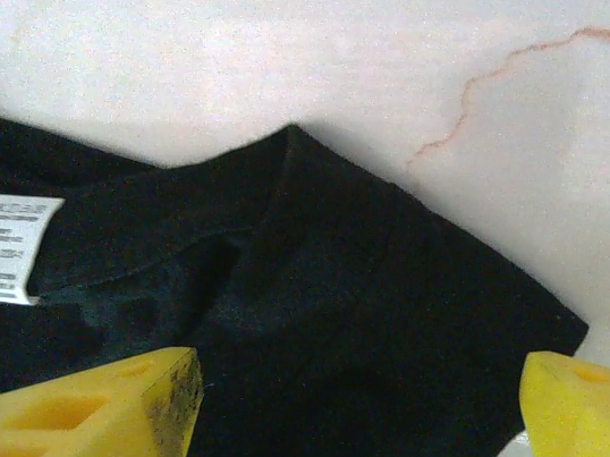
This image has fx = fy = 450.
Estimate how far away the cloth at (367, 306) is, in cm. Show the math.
Actual span ≈ 12.7 cm
Opposite edges: (41, 299), (572, 312)
Span in pixels = √((572 − 41)² + (312 − 299)²) = 531 px
Depth = focal length × actual span ÷ span in pixels = 450 × 12.7 ÷ 531 = 10.8 cm
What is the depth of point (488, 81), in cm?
9.8
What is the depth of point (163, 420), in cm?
7.9
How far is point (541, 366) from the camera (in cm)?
8.4
